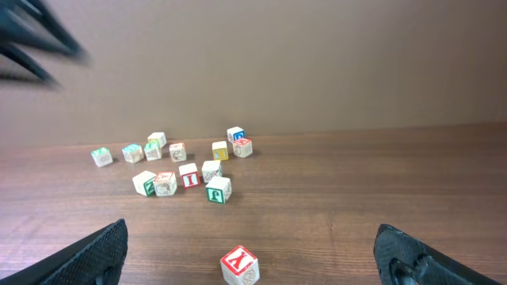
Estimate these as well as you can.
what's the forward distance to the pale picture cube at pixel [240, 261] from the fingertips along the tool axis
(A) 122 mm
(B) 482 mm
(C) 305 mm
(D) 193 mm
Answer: A
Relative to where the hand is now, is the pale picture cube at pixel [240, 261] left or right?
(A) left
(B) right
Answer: A
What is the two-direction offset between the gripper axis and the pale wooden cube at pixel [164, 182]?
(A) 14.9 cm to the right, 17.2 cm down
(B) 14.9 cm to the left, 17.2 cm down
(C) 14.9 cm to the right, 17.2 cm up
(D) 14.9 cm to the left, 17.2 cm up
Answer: B
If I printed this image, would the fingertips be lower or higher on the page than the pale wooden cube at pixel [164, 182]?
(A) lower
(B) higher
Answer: A
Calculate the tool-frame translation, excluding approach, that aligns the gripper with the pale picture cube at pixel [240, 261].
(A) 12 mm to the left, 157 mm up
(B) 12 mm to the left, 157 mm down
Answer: B
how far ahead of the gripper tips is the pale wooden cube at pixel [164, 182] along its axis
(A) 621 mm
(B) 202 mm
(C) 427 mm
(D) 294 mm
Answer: D
